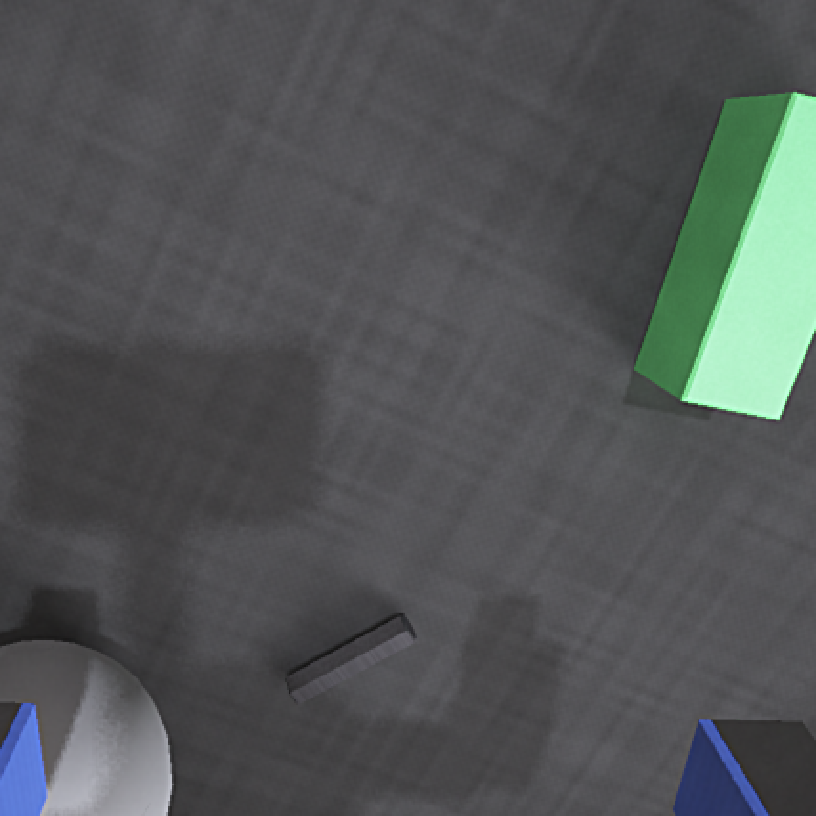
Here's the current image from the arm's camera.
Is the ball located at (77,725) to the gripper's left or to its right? left
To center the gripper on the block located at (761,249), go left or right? right
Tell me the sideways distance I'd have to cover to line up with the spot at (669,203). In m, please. right: 0.075m
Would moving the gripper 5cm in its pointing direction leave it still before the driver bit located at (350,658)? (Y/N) Y
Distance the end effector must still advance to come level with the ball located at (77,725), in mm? 37mm
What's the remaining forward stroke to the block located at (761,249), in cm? 6.7cm
